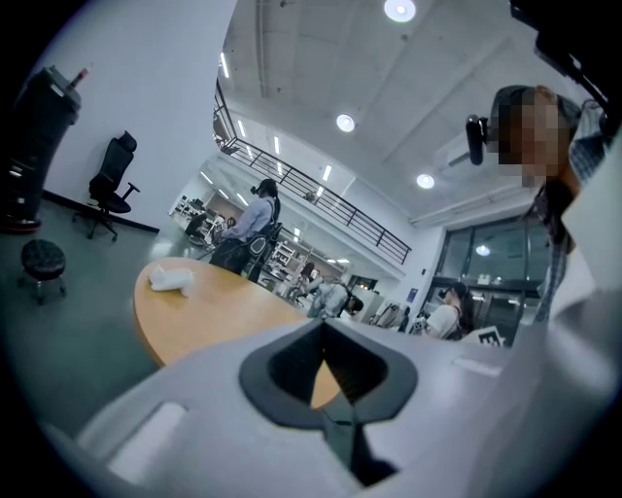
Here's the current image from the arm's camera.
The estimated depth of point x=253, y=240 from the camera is 122.0 centimetres.
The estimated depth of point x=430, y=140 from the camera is 295.2 centimetres.
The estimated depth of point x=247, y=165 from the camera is 397.6 centimetres.
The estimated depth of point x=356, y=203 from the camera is 466.5 centimetres.
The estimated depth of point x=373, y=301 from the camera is 443.7 centimetres.
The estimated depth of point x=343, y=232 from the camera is 424.6 centimetres.
